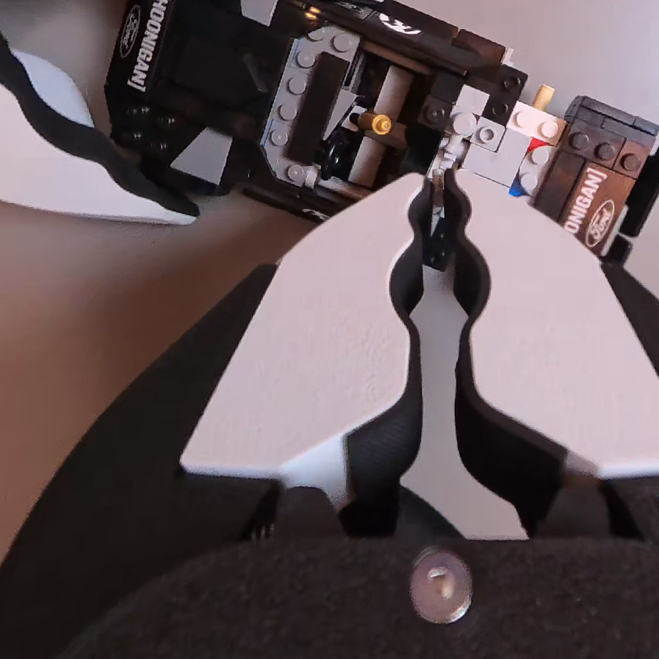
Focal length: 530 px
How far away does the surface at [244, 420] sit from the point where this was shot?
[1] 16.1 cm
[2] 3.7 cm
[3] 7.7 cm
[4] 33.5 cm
3
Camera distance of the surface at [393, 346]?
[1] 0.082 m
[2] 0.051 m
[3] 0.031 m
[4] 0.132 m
1
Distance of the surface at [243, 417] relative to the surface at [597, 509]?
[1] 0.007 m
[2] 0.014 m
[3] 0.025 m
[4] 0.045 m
4
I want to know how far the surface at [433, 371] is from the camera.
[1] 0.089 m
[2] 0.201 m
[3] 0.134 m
2
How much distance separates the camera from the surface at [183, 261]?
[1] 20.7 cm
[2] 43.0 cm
1
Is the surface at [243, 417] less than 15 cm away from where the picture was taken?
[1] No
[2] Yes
2
